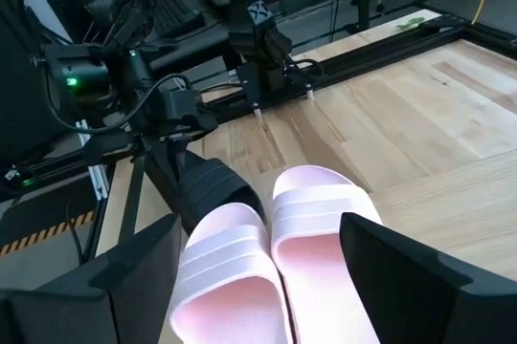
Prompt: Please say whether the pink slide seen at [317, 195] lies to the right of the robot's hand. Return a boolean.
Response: True

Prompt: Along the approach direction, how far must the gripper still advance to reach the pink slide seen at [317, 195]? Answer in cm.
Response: 16.5cm

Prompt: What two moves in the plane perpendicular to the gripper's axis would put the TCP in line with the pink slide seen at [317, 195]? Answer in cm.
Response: 6.5cm to the right and 6.4cm down

